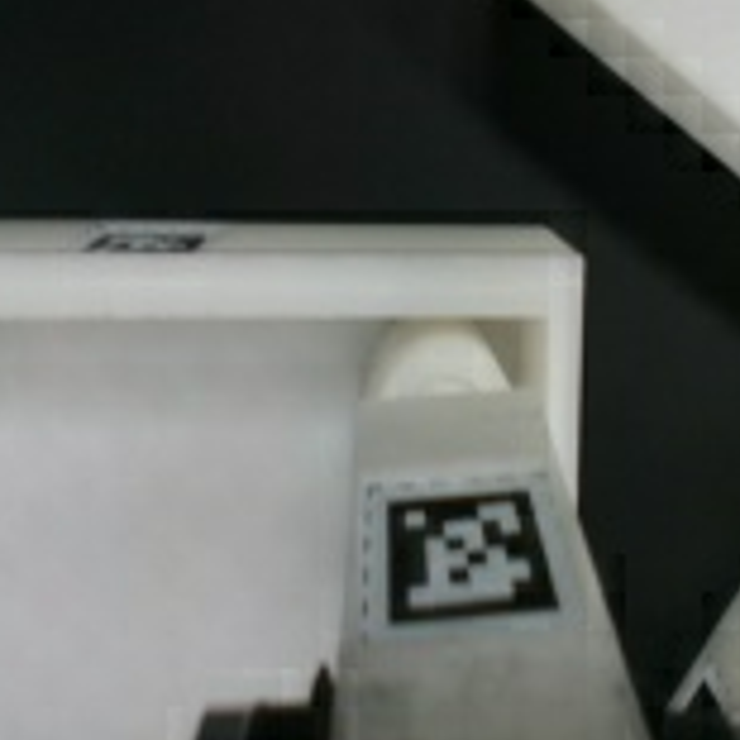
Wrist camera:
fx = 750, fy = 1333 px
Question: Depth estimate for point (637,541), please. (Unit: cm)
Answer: 17.4 cm.

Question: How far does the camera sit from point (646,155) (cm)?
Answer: 16.5 cm.

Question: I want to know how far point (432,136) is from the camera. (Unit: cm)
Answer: 16.4 cm.

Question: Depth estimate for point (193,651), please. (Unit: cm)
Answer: 17.4 cm.

